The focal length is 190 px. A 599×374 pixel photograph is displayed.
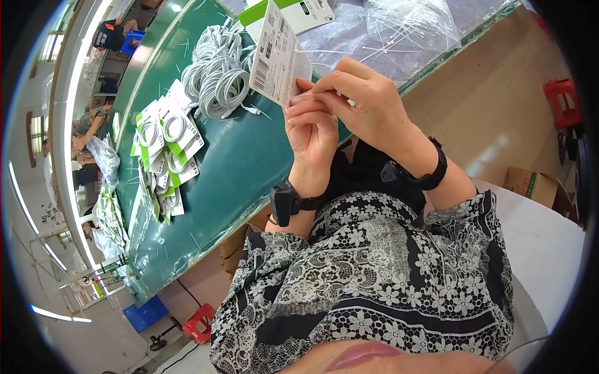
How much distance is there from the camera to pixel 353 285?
20.6 centimetres

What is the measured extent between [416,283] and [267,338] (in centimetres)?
18.0

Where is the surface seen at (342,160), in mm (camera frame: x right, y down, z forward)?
(160, -83, 684)

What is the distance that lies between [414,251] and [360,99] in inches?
7.31

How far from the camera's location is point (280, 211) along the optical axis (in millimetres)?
294

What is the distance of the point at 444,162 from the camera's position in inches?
7.71

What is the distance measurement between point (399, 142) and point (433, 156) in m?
0.058

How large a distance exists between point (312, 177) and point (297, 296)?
173 millimetres

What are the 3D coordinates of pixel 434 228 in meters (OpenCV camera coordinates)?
(0.237, 0.079, 0.264)

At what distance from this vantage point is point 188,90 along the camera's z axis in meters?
0.360

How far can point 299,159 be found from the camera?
0.291 meters

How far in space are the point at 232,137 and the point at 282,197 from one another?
238 millimetres

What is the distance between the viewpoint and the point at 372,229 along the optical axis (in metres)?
0.262

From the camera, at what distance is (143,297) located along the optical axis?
3.930 ft

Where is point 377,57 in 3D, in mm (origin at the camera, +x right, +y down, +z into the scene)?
(149, -236, 281)

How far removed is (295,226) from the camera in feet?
1.182

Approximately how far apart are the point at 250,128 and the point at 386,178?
30.4 cm

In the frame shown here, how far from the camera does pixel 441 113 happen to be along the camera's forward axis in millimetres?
798
